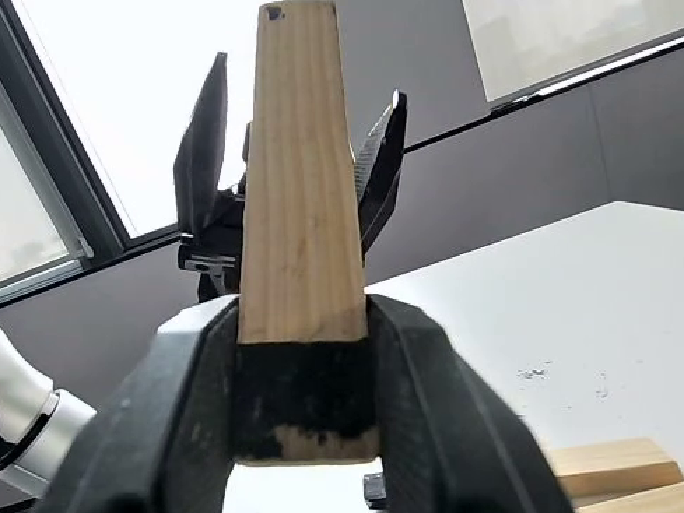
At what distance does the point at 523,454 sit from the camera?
2.22 inches

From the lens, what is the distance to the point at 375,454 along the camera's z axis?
0.282ft

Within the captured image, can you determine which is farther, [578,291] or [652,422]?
[578,291]

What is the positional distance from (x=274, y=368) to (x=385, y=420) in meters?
0.026

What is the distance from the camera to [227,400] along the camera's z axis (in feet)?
0.265

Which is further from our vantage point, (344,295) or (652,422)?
(652,422)

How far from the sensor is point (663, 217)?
0.762m

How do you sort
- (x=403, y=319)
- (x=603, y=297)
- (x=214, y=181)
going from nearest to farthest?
1. (x=403, y=319)
2. (x=214, y=181)
3. (x=603, y=297)

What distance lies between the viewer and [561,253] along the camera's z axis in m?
0.764

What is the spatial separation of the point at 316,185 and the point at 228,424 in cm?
6.4

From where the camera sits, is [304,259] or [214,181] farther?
[214,181]

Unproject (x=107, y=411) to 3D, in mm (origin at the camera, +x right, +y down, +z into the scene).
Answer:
(-34, 23, 59)

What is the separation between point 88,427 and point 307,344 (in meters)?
0.046

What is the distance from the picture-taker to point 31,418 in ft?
0.939

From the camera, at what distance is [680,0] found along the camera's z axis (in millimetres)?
1523

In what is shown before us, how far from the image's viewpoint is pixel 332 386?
0.089m

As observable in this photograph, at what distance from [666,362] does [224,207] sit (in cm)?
46.6

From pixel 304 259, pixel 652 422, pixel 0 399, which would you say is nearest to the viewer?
pixel 304 259

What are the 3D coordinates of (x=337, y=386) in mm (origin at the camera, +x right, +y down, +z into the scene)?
(-1, 28, 89)

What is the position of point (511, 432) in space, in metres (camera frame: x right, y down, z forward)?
(0.023, 0.025, 0.059)

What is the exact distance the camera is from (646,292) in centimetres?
56.4

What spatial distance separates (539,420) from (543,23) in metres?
1.522

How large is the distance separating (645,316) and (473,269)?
0.337 meters
